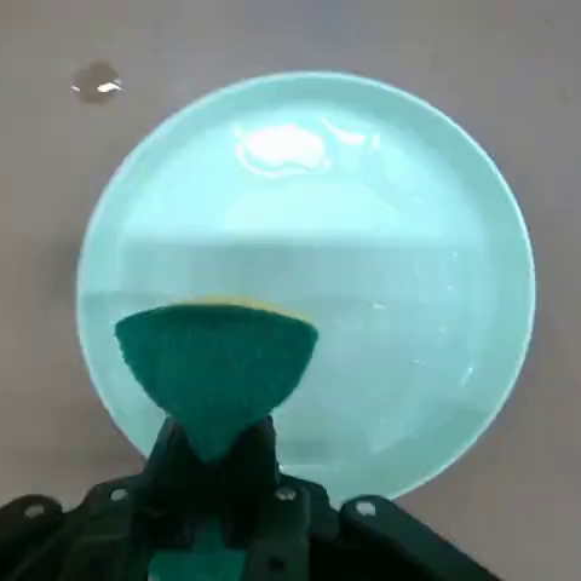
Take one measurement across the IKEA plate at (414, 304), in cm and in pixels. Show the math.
Actual size ≈ 18.0 cm
Edge pixels: (89, 224), (530, 335)
Size in pixels = sqrt((530 - 89)^2 + (335 - 224)^2) = 455 px
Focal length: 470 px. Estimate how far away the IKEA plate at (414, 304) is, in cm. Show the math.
Distance = focal length * actual size / size in pixels = 470 * 18.0 / 455 = 18.6 cm
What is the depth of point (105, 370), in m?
0.20
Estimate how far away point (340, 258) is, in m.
0.20
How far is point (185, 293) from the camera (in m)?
0.20
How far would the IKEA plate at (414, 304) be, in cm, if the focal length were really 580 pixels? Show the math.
Distance = focal length * actual size / size in pixels = 580 * 18.0 / 455 = 22.9 cm
